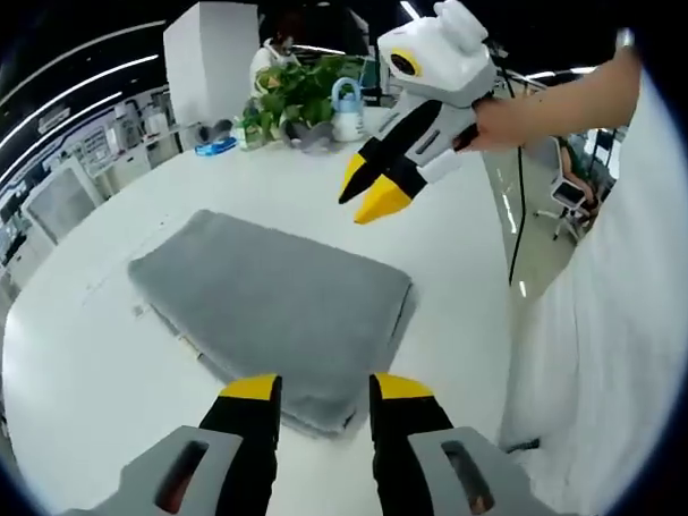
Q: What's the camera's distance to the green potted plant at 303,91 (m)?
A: 0.565 metres
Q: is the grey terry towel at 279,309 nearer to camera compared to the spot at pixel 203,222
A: yes
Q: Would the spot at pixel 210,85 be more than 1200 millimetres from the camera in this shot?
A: yes
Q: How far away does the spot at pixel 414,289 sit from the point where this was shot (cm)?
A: 25.0 centimetres
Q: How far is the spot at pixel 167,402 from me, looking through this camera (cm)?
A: 14.7 centimetres
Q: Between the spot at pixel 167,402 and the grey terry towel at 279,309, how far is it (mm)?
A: 153 millimetres
